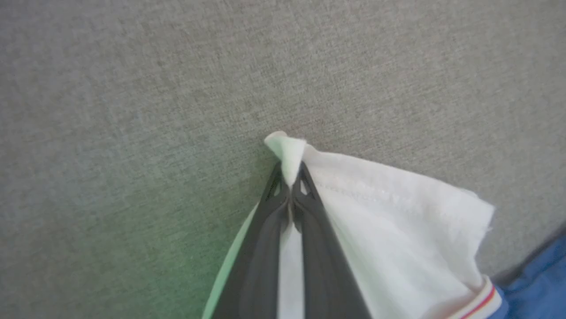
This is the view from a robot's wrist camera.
Q1. Let me know the depth of the spot at (479, 180). In centimeters, please. Return JSON.
A1. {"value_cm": 11.1}

Q2. how far between the spot at (479, 180) and the spot at (464, 17)
In centimeters, please. Return JSON.
A2. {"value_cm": 8.4}

Q3. What distance separates the spot at (66, 261) from the camera? In centimeters, please. Return JSON.
A3. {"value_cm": 8.6}

Q4. i need the depth for the spot at (464, 17)
In centimeters, please. Return JSON.
A4. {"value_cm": 10.5}

